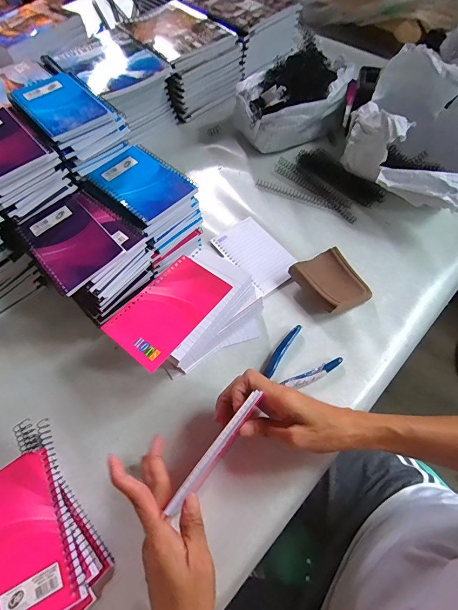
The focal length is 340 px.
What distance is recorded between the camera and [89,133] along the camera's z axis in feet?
1.403

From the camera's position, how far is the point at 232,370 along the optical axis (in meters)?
0.423

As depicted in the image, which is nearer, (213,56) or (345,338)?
(345,338)

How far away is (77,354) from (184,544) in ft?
0.889

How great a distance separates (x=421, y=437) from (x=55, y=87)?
0.615 meters

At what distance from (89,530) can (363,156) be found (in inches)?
24.01

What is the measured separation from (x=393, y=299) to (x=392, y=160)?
294mm

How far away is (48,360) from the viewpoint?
444 millimetres

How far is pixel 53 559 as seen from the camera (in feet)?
0.939

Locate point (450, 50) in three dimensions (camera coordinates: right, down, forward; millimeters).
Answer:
(412, -474, 627)

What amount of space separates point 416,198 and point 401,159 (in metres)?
0.151

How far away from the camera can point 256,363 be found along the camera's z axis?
0.428 metres

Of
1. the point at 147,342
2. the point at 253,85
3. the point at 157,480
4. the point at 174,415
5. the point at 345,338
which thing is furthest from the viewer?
the point at 253,85

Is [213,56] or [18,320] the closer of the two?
[18,320]

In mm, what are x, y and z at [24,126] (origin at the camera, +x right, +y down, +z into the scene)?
(-257, -224, 422)

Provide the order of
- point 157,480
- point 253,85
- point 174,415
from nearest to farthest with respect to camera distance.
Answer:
point 157,480
point 174,415
point 253,85

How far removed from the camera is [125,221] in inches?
16.33

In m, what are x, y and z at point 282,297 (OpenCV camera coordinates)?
(0.076, -0.011, 0.476)

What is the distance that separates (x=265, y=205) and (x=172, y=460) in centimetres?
41.3

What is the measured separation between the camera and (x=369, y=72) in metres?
0.606

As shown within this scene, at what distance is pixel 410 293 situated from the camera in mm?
468

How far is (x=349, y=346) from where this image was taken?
0.433 metres

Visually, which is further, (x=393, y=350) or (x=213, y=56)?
(x=213, y=56)
